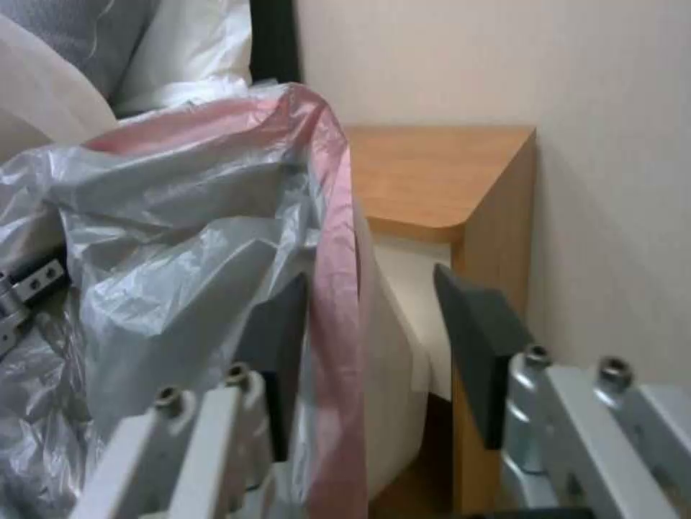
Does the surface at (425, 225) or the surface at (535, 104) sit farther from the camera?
Farther: the surface at (535, 104)
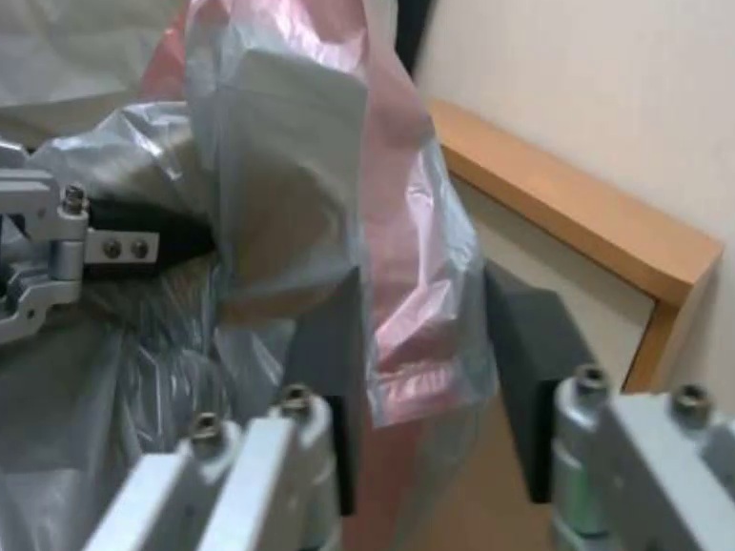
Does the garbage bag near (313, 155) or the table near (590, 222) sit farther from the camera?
Farther: the table
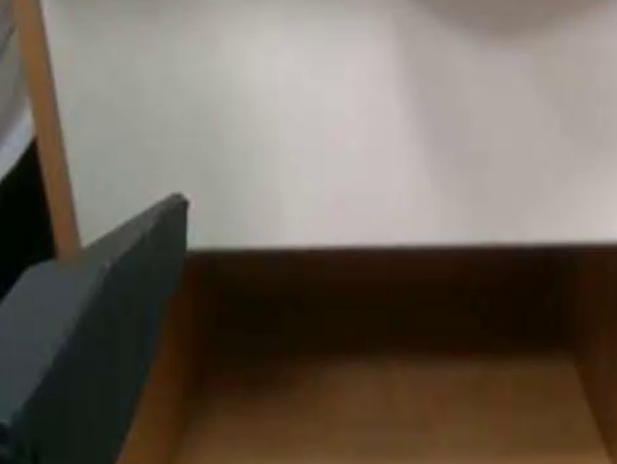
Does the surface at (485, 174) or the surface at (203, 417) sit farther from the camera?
Farther: the surface at (203, 417)
